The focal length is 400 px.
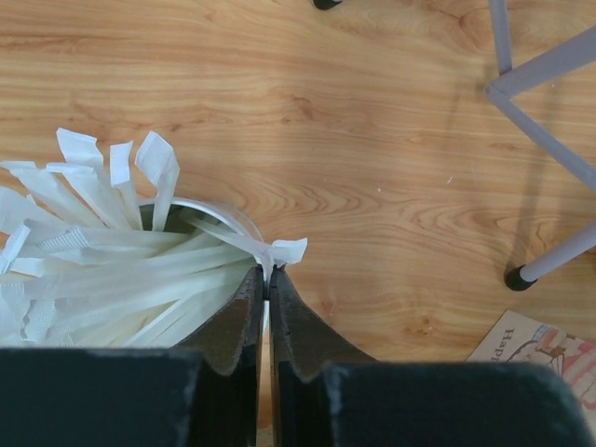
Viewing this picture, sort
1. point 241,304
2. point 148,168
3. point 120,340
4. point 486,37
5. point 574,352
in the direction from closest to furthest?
1. point 241,304
2. point 148,168
3. point 120,340
4. point 574,352
5. point 486,37

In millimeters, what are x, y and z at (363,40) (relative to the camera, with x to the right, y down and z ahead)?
(57, -161, 358)

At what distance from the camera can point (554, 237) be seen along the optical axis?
0.382m

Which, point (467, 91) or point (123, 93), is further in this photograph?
point (467, 91)

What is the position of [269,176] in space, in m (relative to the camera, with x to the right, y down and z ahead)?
(-0.026, -0.042, 0.356)

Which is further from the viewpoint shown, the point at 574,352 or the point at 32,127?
the point at 32,127

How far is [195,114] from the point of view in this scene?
34.8 cm

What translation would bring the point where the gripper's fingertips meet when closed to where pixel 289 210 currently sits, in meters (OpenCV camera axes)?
(0.003, -0.030, 0.210)

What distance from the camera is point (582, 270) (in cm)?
38.5

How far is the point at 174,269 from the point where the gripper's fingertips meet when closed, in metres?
0.073

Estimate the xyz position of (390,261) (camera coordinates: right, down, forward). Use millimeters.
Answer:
(83, 34, 369)

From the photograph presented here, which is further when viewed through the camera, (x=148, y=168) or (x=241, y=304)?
(x=148, y=168)

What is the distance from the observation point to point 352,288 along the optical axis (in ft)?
1.203

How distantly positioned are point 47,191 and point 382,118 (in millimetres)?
288

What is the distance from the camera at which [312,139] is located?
0.358 meters

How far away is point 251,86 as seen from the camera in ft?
1.153

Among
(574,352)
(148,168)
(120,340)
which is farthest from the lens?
(574,352)

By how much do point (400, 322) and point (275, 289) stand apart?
0.281m

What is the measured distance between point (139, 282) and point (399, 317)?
10.31 inches

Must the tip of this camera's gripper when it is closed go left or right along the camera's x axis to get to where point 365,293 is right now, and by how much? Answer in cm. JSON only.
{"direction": "right", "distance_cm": 7.2}

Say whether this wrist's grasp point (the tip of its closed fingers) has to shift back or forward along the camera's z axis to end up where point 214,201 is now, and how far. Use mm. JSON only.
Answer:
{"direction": "forward", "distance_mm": 201}

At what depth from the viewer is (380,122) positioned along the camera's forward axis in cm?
36.3

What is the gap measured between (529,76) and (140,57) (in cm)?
30.8

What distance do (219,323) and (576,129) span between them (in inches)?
16.12

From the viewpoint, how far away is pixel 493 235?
37.6 cm

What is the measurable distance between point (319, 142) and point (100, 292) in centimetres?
25.0

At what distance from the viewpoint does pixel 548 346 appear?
1.026 feet
